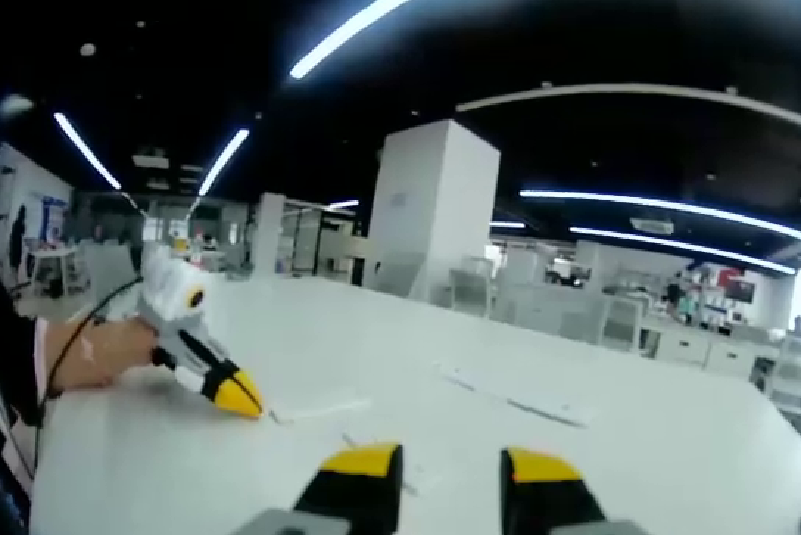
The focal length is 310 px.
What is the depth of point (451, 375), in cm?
48.6
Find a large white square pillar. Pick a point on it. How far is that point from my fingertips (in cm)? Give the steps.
Where the fingertips would meet: pixel (473, 429), depth ≈ 12.8 cm
Large white square pillar: pixel (438, 177), depth ≈ 270.6 cm
Ahead = object depth − fingertip depth = 270.6 − 12.8 = 257.8 cm
Right of the fingertips ≈ -9.9 cm
Down from the fingertips ≈ -121.8 cm
Total distance = √(ahead² + right² + down²) = √(257.8² + (-9.9)² + (-121.8)²) = 285.3 cm
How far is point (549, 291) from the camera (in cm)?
119.5
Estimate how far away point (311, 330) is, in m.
0.626
